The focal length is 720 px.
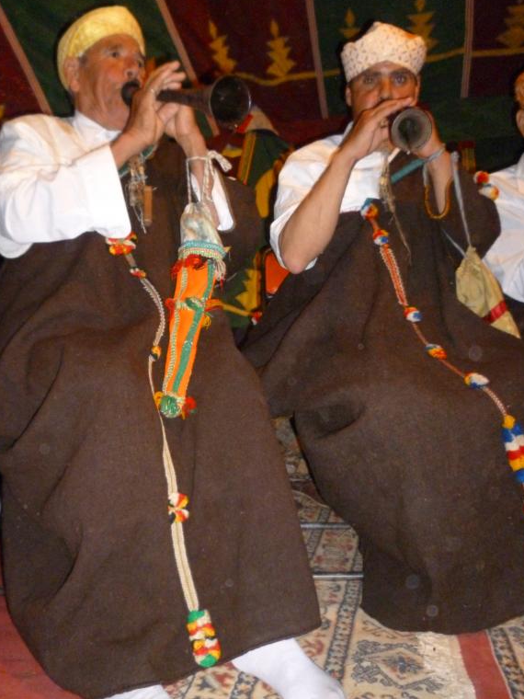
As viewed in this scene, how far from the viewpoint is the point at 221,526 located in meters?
1.28

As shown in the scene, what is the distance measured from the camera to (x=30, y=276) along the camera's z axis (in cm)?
150

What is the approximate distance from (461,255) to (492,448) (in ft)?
1.95

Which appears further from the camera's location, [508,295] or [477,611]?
[508,295]

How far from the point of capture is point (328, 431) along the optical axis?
1.47 metres

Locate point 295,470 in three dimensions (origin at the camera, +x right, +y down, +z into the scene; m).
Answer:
(0.10, 0.38, 2.26)

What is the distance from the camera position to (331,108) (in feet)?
8.91

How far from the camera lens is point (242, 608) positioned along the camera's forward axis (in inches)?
48.8

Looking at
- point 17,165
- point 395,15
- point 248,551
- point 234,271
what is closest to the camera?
point 248,551

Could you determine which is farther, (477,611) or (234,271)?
(234,271)

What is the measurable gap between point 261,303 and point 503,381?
0.94 metres

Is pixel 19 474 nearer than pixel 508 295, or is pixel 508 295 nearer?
pixel 19 474

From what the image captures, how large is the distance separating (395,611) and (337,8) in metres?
1.96

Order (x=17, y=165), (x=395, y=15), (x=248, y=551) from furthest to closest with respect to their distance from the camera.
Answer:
(x=395, y=15)
(x=17, y=165)
(x=248, y=551)

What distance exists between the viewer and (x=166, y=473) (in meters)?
1.26

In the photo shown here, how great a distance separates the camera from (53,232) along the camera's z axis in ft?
4.63

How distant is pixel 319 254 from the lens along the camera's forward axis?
1.68 m

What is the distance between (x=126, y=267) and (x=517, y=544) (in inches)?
38.0

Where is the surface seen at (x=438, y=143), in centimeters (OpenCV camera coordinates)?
(41, -48, 166)

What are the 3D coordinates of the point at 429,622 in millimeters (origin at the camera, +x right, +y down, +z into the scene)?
(311, 505, 1353)

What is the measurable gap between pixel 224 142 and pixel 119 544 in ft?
5.47

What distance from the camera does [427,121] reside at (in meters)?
1.58

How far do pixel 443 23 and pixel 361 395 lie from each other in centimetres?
167
